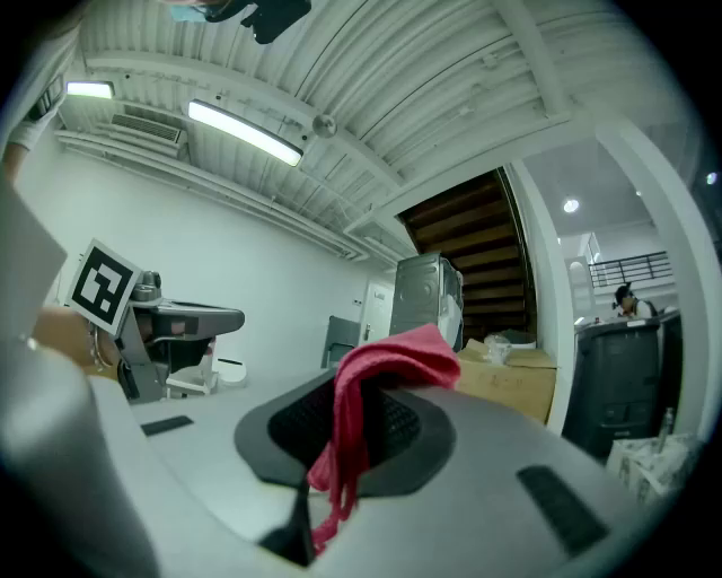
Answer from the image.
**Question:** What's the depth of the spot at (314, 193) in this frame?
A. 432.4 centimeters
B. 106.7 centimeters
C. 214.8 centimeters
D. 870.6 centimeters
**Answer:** C

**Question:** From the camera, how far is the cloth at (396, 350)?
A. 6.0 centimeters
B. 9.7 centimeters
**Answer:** B

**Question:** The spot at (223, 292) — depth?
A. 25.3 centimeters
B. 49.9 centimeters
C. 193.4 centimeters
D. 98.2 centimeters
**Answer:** C

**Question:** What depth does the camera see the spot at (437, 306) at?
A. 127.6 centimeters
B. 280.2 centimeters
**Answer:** A

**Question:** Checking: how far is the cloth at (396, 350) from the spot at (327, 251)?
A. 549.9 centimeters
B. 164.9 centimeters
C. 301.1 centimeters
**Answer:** C

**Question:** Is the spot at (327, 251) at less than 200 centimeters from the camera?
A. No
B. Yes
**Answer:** A

